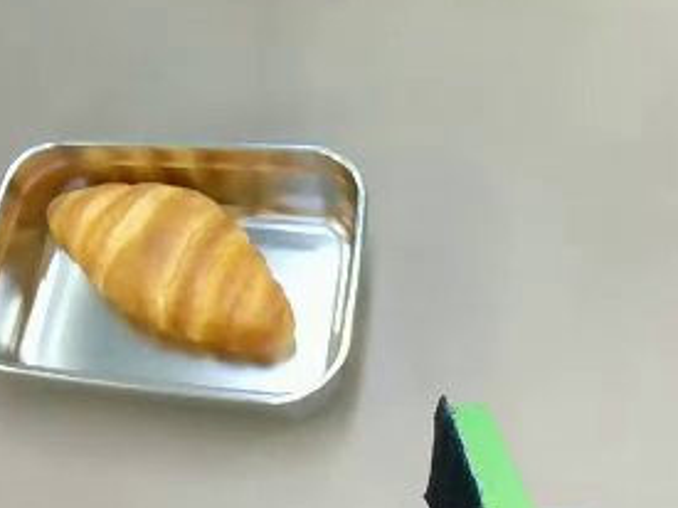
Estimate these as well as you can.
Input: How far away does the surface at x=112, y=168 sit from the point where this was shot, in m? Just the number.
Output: 0.448
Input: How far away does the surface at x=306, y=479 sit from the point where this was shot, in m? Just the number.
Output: 0.403
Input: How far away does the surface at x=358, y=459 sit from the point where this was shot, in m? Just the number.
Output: 0.405
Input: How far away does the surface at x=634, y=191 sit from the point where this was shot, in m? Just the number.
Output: 0.458
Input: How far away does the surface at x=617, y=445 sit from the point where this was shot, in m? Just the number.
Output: 0.397
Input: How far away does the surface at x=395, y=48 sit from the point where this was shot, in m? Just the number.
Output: 0.516
